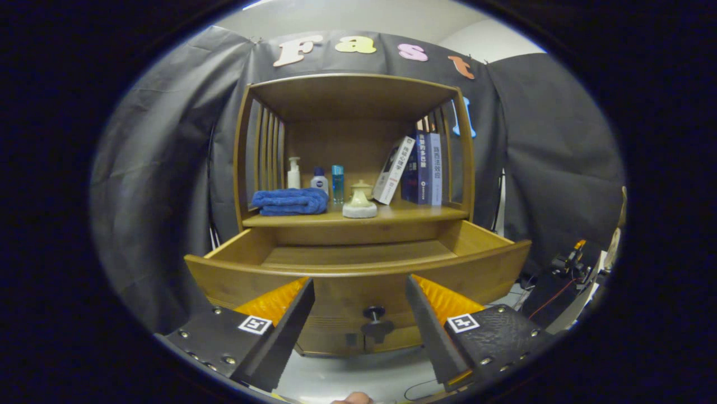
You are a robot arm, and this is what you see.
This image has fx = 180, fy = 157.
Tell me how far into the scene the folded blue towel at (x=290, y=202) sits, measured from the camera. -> 39.3 cm
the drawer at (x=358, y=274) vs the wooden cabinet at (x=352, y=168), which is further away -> The wooden cabinet
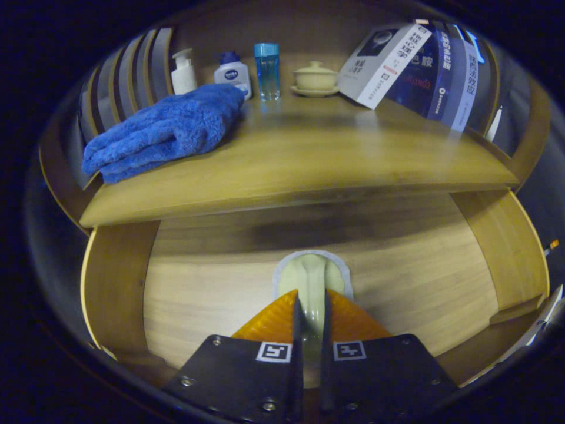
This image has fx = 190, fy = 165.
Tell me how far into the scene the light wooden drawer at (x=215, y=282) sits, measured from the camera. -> 19.6 cm
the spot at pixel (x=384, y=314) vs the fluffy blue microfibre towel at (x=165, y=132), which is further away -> The spot at pixel (x=384, y=314)
